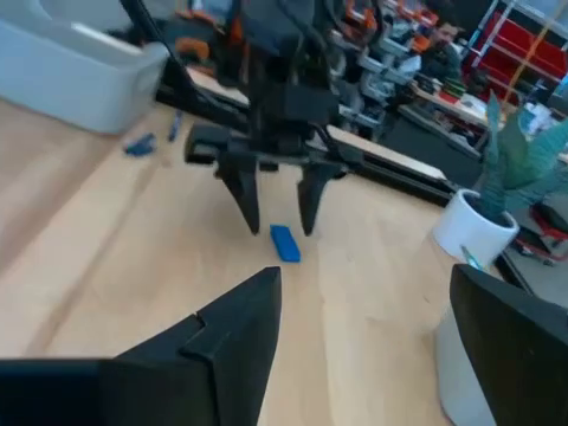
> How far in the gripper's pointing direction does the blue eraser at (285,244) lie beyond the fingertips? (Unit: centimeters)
approximately 26.5 centimeters
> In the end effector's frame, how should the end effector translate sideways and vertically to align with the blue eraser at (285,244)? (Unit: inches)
2.2 inches to the left and 4.4 inches down
